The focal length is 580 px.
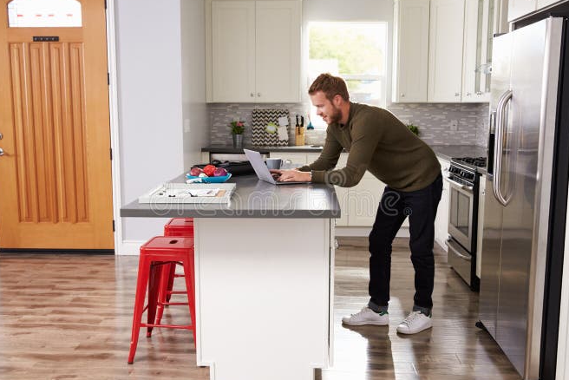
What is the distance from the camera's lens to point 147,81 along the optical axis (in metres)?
4.92

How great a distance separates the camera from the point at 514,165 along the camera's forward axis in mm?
2747

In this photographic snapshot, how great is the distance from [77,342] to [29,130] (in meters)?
2.49

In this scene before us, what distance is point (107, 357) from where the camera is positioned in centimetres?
303

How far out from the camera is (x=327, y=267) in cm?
258

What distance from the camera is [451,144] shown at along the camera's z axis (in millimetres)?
6113

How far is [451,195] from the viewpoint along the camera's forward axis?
4602mm

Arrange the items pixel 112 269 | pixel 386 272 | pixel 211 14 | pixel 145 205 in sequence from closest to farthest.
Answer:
1. pixel 145 205
2. pixel 386 272
3. pixel 112 269
4. pixel 211 14

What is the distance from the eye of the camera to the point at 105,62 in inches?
193

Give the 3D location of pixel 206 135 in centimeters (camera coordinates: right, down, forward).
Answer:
(-81, -56, 603)

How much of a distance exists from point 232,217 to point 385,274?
56.5 inches

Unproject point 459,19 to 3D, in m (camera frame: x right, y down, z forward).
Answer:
(1.60, -1.56, 5.35)

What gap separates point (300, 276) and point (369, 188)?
3.31 m

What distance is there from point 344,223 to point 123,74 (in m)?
2.53

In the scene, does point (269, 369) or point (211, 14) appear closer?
point (269, 369)

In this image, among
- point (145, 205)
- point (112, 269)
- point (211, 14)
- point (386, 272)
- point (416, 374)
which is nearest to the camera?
point (145, 205)

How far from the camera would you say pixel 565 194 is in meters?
2.51

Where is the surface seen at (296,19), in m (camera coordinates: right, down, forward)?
(0.12, -1.69, 5.78)

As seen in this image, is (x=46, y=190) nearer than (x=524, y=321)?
No

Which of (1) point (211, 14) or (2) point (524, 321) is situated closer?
(2) point (524, 321)

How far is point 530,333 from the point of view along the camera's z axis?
2635 millimetres

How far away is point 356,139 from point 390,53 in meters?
3.51

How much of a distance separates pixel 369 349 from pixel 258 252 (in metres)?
0.98
